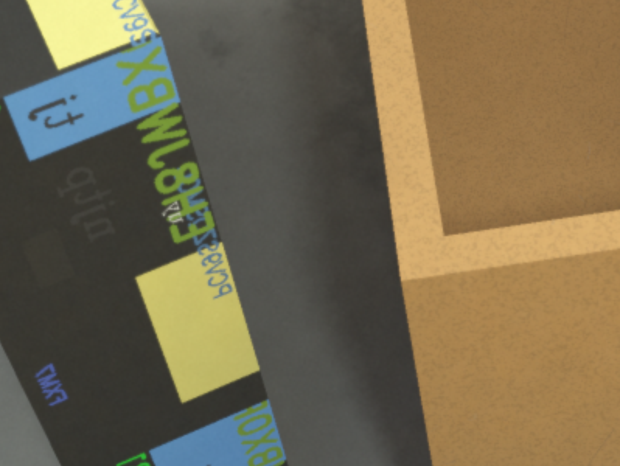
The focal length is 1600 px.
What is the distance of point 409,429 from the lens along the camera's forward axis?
530 millimetres

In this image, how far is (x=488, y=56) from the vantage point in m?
0.633

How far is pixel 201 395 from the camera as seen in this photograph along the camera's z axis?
451mm

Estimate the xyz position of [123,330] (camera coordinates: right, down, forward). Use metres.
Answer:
(-0.049, 0.025, 0.419)

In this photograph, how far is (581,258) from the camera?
35.2cm

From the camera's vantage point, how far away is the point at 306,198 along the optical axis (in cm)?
60.3

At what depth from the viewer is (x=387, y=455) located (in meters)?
0.525

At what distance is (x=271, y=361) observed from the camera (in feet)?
1.826

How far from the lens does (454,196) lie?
58.9 cm

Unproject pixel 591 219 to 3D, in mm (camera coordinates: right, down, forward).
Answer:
(63, -3, 357)

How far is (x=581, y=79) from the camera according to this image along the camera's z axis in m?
0.617

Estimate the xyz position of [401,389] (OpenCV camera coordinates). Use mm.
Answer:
(31, 53, 541)
